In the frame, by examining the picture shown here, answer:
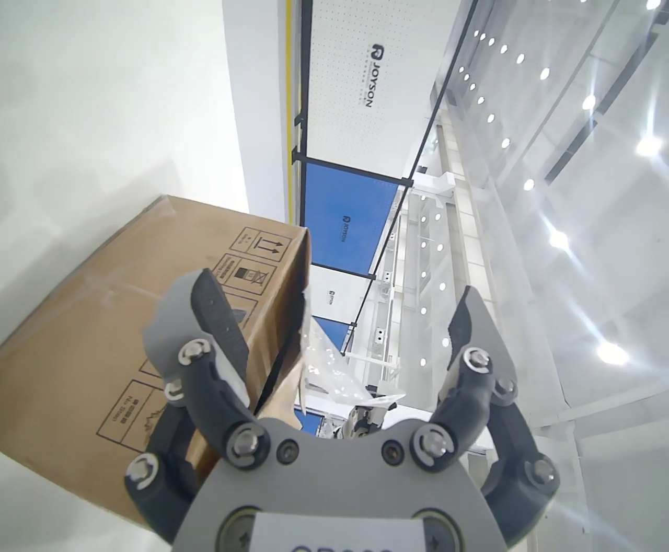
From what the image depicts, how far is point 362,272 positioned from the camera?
3.313m

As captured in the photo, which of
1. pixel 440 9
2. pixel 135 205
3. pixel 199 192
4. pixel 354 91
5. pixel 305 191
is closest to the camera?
pixel 135 205

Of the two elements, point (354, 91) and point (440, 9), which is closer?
point (440, 9)

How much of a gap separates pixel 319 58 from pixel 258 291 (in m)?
2.225

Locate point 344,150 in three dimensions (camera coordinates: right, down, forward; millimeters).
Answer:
(31, -1116, 2193)

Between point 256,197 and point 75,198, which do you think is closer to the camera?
point 75,198

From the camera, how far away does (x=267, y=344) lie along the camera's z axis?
0.715ft

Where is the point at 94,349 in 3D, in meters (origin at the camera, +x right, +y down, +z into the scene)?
(-0.160, 0.048, 0.153)

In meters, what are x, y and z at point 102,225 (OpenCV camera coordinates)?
(-0.206, -0.044, 0.204)

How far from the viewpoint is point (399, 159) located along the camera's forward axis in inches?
84.16

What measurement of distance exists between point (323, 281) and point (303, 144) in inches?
74.00

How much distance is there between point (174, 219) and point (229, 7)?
1.422 metres

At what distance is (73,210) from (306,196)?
2.597m

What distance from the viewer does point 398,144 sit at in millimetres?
2047

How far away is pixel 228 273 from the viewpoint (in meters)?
0.207

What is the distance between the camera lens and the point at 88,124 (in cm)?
17.0

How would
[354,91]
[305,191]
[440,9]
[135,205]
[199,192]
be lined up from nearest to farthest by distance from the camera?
[135,205]
[199,192]
[440,9]
[354,91]
[305,191]

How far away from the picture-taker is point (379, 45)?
1608 millimetres

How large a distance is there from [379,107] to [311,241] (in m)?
1.633

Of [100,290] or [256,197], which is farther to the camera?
[256,197]

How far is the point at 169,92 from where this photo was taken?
23.0 centimetres

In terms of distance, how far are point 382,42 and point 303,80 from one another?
640 mm

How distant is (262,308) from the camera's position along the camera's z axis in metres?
0.191
